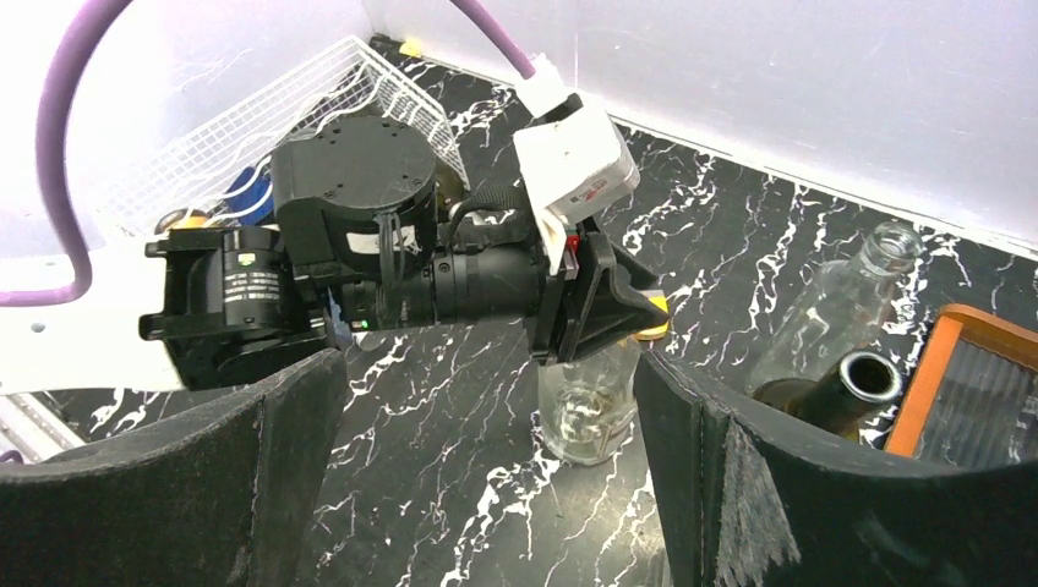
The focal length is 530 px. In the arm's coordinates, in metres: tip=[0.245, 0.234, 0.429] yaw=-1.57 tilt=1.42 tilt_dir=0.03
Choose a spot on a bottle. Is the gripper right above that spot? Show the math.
Bottle: at (834, 318)
Where the gripper would land: (572, 540)
Error right in the picture: about 0.208 m
Error up in the picture: about 0.122 m
Picture right, in the arm's axes = (cos(yaw), sin(yaw)) = (cos(-1.57), sin(-1.57)) = (0.001, -1.000)
Picture up, in the arm's axes = (-sin(yaw), cos(yaw)) = (1.000, 0.001)
Move = error right * picture right + error up * picture up = 0.208 * (0.001, -1.000) + 0.122 * (1.000, 0.001) = (0.122, -0.208) m
New position = tip + move = (0.245, 0.234) + (0.122, -0.208) = (0.367, 0.026) m
Distance to move = sqrt(0.122^2 + (-0.208)^2) = 0.241 m
Lined up (within 0.02 m)? 0.241 >= 0.02, so no
